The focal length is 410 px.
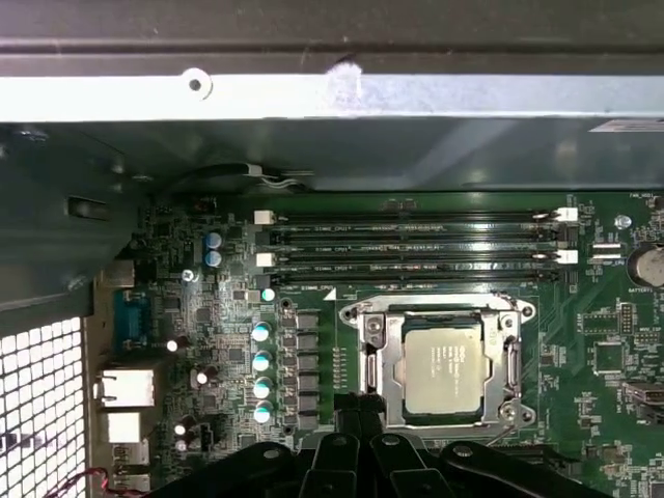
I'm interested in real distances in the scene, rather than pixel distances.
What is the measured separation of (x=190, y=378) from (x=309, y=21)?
0.192m

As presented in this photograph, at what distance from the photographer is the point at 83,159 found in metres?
0.124

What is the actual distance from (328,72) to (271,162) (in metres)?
0.097

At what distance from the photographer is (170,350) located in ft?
0.654

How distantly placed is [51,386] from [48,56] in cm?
13.7

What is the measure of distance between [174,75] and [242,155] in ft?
0.271

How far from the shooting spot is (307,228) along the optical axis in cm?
20.9

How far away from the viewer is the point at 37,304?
0.146 metres

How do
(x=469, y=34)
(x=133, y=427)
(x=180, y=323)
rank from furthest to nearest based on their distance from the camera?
(x=180, y=323) → (x=133, y=427) → (x=469, y=34)

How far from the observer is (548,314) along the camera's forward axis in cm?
21.5

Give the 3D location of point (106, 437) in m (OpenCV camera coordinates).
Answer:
(-0.101, 0.082, 0.182)

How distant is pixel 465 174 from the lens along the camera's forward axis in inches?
6.88

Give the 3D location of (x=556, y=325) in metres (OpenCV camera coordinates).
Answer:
(0.119, 0.038, 0.216)

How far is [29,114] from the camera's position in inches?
2.46

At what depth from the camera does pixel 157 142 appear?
12.0 cm

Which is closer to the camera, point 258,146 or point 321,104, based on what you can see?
point 321,104

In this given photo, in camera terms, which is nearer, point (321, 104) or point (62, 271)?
point (321, 104)

